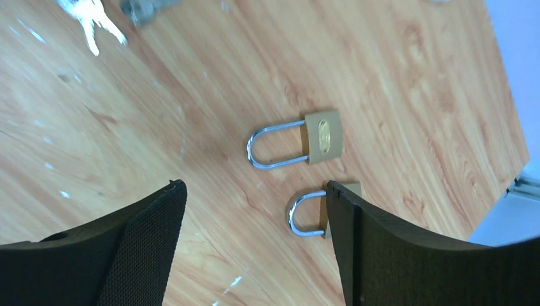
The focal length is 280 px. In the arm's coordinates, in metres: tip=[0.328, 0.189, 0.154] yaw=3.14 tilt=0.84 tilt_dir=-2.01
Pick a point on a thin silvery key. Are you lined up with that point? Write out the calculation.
Thin silvery key: at (90, 13)
Spot straight below the gripper: (203, 156)
Error right in the picture ≈ -0.088 m
Error up in the picture ≈ 0.121 m
Picture right, in the arm's axes = (cos(yaw), sin(yaw)) = (cos(3.14), sin(3.14)) = (-1.000, 0.002)
Picture up, in the arm's axes = (-sin(yaw), cos(yaw)) = (-0.002, -1.000)
Move = error right × picture right + error up × picture up = -0.088 × (-1.000, 0.002) + 0.121 × (-0.002, -1.000) = (0.088, -0.121) m
Target = tip + move = (0.328, 0.189) + (0.088, -0.121) = (0.416, 0.068) m
Length of the move = √(0.088² + (-0.121)²) = 0.150 m
Lined up (within 0.02 m)? 0.150 ≥ 0.02, so no
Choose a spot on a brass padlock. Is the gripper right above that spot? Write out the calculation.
Brass padlock: at (323, 122)
Spot straight below the gripper: (203, 156)
Error right in the picture ≈ 0.130 m
Error up in the picture ≈ 0.032 m
Picture right, in the arm's axes = (cos(yaw), sin(yaw)) = (cos(3.14), sin(3.14)) = (-1.000, 0.002)
Picture up, in the arm's axes = (-sin(yaw), cos(yaw)) = (-0.002, -1.000)
Move = error right × picture right + error up × picture up = 0.130 × (-1.000, 0.002) + 0.032 × (-0.002, -1.000) = (-0.130, -0.032) m
Target = tip + move = (0.328, 0.189) + (-0.130, -0.032) = (0.198, 0.157) m
Length of the move = √((-0.130)² + (-0.032)²) = 0.134 m
Lined up (within 0.02 m)? 0.134 ≥ 0.02, so no
